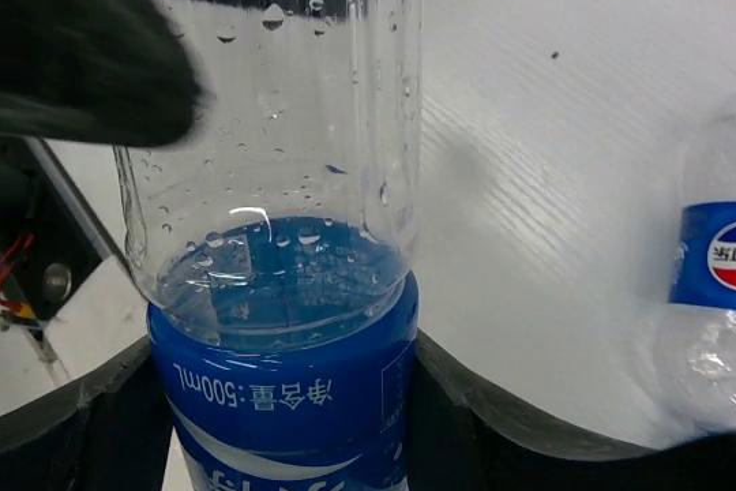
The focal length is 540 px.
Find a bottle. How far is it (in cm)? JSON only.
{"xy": [699, 329], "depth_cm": 20.5}
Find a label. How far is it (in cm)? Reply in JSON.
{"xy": [708, 254], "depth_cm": 20.3}
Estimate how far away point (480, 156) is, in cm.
29.1
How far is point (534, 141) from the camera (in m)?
0.28
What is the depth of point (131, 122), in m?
0.07
